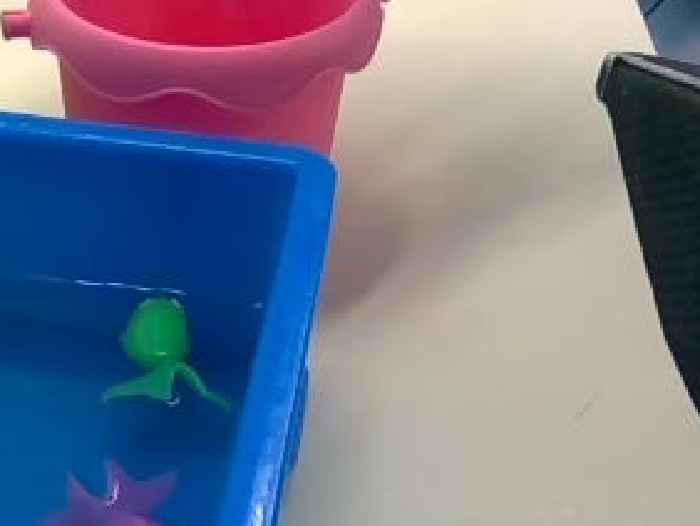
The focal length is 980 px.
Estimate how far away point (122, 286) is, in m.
0.284
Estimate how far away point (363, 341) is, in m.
0.311
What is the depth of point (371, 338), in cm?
31.2
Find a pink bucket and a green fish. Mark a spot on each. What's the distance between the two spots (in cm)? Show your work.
Pink bucket: pixel (256, 60), depth ≈ 29.2 cm
Green fish: pixel (157, 343), depth ≈ 27.1 cm
Difference across the image ≈ 8.5 cm
Depth difference = 29.2 - 27.1 = 2.1 cm
Straight-line distance = sqrt(difference across the image^2 + depth difference^2) = sqrt(8.5^2 + 2.1^2) = 8.8 cm
